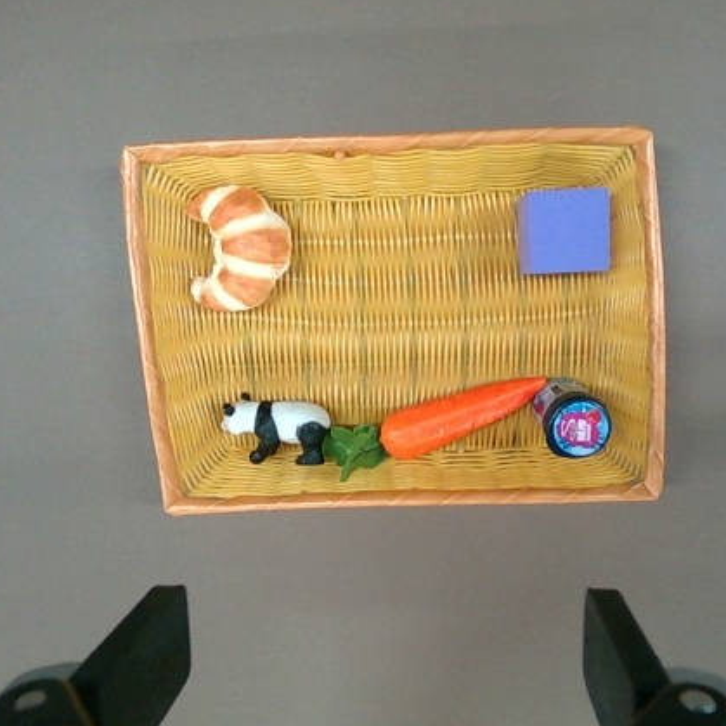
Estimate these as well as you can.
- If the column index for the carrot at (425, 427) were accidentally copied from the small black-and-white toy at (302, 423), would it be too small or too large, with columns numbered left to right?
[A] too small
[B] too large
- A
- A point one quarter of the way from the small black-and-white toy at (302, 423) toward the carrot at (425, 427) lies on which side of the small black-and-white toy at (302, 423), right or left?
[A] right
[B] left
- A
